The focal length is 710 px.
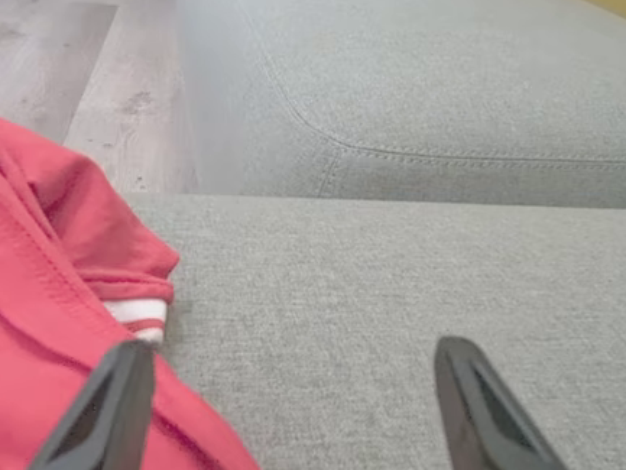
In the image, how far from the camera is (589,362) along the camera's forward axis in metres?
0.217

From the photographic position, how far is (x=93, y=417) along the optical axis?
3.35 inches

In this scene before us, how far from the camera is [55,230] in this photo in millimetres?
194

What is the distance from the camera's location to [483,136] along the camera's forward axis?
0.525m

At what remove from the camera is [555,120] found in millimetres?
551

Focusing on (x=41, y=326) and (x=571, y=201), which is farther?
(x=571, y=201)

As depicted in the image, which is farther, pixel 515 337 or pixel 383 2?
pixel 383 2

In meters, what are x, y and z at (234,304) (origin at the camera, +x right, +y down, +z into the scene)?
(-0.025, 0.023, 0.225)

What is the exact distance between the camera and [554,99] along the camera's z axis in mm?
577

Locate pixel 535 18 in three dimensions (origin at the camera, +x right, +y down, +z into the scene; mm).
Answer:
(238, -230, 786)

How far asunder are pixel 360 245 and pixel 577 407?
4.37 inches

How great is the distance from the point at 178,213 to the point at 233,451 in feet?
0.595

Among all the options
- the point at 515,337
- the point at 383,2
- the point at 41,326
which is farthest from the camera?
the point at 383,2

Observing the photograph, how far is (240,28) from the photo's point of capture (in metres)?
0.770

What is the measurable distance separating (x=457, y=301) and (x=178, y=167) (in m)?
1.016

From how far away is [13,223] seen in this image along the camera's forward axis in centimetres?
17.6

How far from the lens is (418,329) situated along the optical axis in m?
0.224

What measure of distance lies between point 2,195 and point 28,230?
12mm

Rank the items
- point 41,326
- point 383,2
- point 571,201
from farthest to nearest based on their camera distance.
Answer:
point 383,2 > point 571,201 > point 41,326

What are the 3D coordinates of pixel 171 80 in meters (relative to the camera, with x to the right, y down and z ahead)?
(-0.316, -0.342, 1.607)

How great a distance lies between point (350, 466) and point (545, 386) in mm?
70

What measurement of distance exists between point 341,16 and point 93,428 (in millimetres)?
672

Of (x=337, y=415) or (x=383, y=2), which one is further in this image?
(x=383, y=2)
